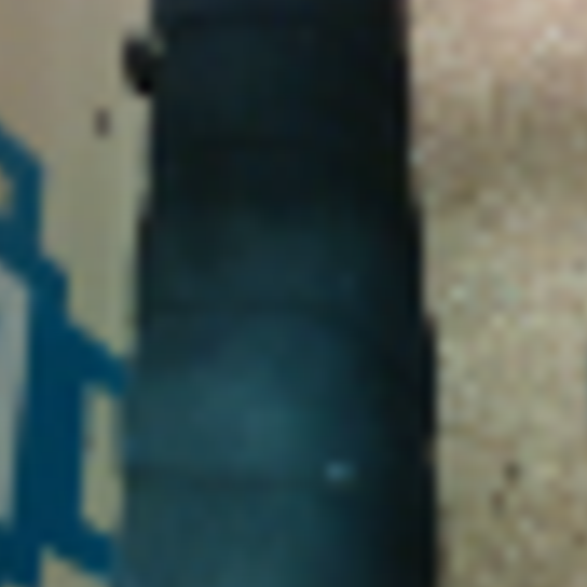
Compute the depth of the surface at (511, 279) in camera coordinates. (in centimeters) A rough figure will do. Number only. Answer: 30
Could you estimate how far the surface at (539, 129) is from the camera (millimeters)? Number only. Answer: 319
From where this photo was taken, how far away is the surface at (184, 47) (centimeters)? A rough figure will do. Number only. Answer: 15
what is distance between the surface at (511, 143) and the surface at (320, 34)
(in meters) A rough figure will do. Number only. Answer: 0.17
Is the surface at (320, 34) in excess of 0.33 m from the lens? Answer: no
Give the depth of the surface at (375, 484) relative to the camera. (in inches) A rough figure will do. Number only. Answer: 5
